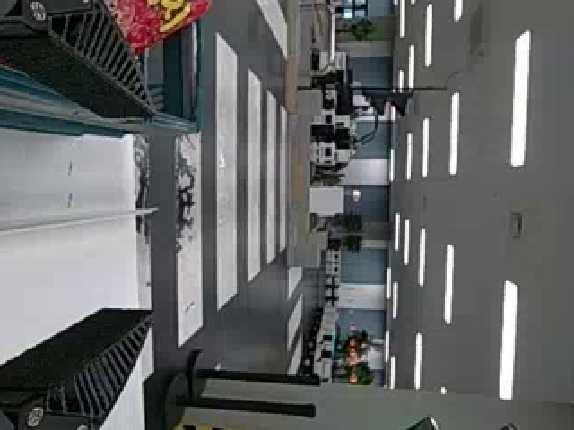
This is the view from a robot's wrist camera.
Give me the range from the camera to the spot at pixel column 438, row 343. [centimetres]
675.8 cm.
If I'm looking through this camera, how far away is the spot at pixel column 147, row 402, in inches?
83.5 in.
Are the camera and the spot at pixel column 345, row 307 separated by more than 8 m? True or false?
True.
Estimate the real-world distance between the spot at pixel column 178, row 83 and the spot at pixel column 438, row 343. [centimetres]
731.5 cm.
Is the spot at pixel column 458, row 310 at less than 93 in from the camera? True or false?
False.
